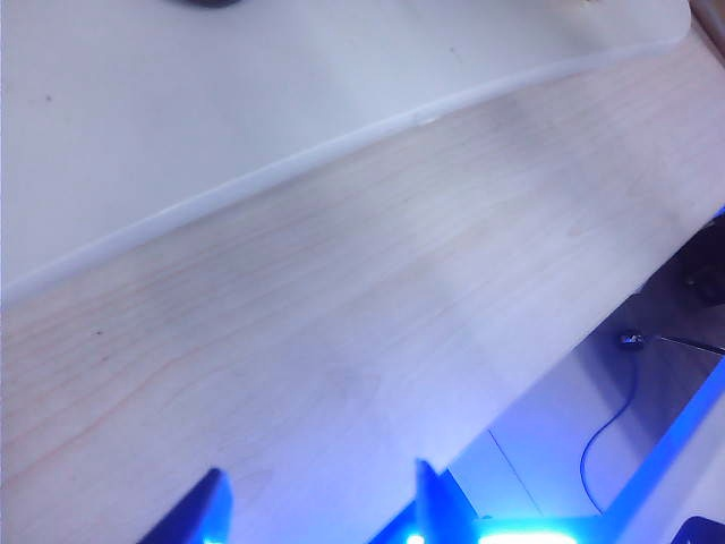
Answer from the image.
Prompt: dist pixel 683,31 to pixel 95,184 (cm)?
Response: approximately 40.5 cm

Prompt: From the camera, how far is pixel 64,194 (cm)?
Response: approximately 16.8 cm

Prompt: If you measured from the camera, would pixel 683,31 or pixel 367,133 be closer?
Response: pixel 367,133

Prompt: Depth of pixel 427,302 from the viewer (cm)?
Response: approximately 28.2 cm

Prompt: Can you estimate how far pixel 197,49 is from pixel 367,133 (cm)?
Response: approximately 7.6 cm

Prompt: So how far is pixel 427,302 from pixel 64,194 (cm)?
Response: approximately 17.8 cm

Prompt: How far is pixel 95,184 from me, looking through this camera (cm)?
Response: approximately 17.3 cm

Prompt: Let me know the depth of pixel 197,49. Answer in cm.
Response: approximately 20.4 cm

